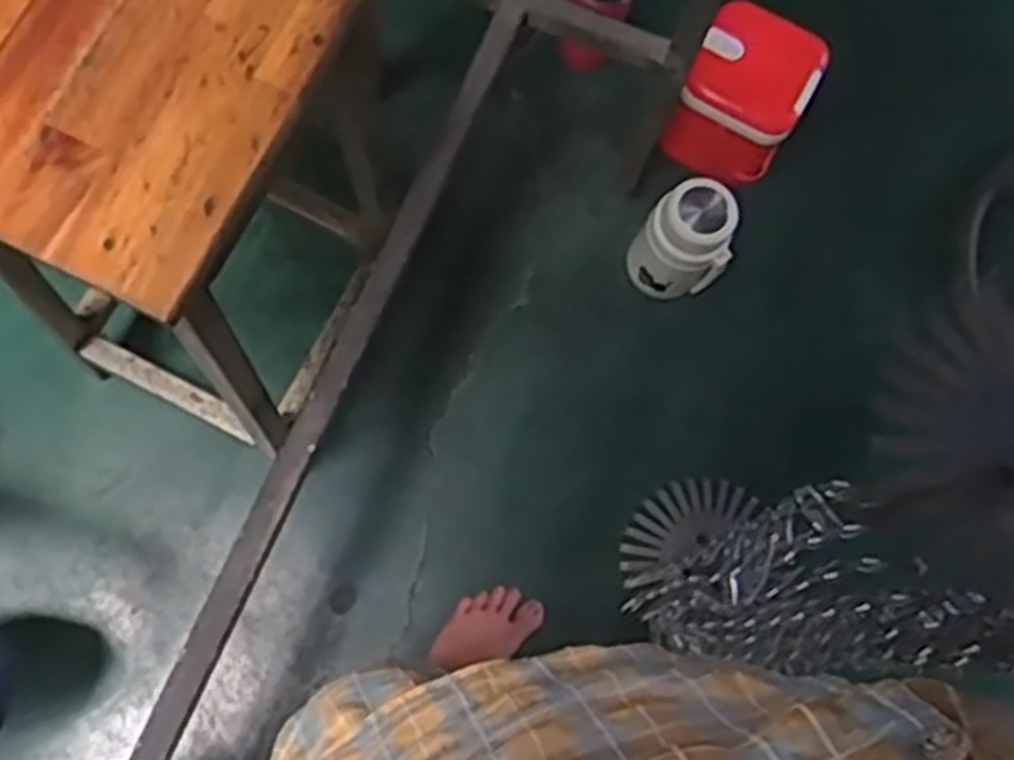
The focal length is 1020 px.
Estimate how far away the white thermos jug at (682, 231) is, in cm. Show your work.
Edges: (682, 181), (682, 298)
Real span ≈ 14.4 cm
Span in pixels = 298 - 181 = 117 px
Depth = focal length * real span / span in pixels = 1020 * 14.4 / 117 = 125.5 cm
